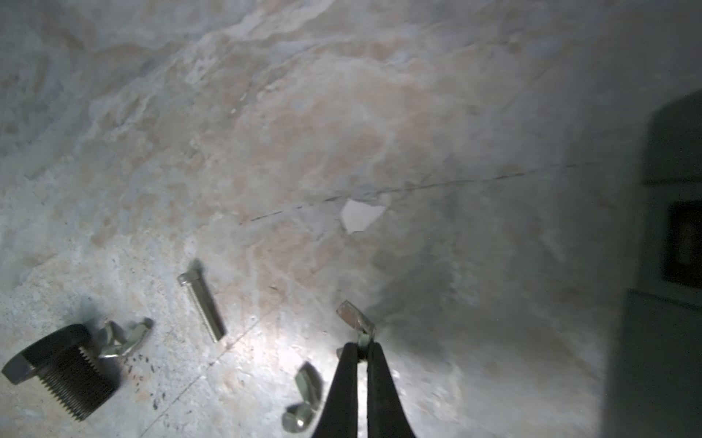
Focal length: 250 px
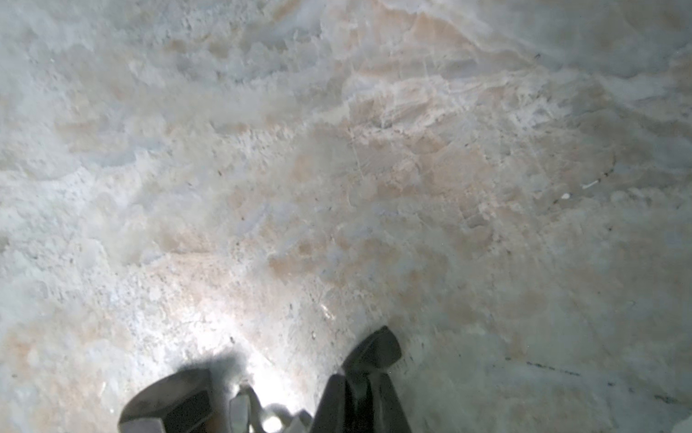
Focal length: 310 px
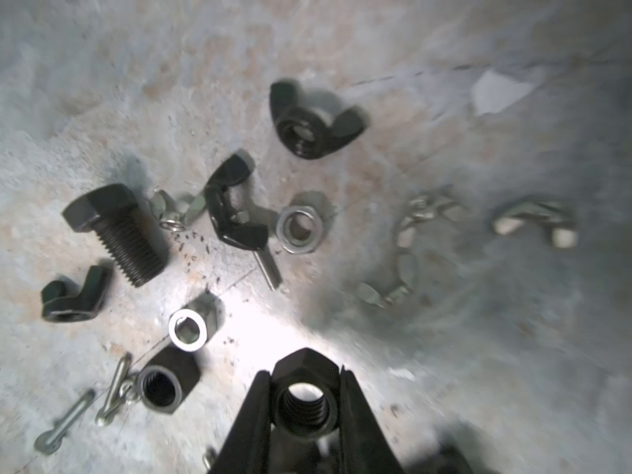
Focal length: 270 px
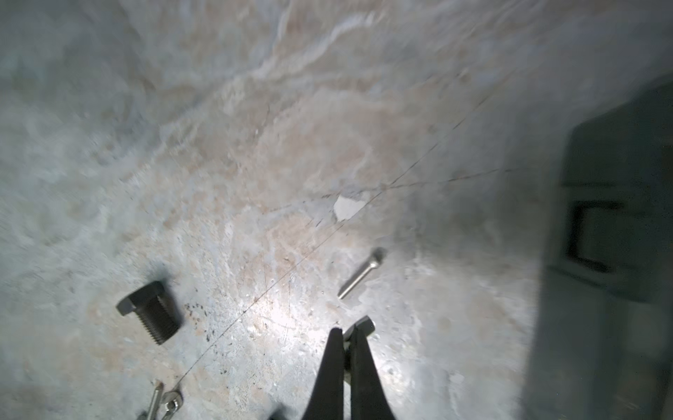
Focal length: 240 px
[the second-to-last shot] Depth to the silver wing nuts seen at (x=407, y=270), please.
about 115 millimetres

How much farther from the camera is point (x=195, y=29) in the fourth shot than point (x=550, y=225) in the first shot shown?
59 millimetres

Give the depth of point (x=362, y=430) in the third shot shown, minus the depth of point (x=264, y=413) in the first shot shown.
-53 millimetres

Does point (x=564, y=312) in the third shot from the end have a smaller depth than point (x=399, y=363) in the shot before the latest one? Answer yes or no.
yes

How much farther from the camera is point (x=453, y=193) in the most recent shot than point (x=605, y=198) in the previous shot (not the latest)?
32 millimetres

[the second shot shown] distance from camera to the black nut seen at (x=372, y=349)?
about 101 millimetres

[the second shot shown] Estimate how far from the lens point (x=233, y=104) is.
about 115 millimetres

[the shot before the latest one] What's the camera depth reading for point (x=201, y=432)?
about 130 millimetres

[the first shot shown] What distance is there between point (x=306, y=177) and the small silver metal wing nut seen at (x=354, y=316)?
about 66 millimetres

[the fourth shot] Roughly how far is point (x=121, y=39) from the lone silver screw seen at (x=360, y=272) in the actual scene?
about 242 millimetres

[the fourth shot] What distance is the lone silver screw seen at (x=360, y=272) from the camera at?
about 152 millimetres

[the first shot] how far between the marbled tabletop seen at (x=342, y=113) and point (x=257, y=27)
about 58 millimetres

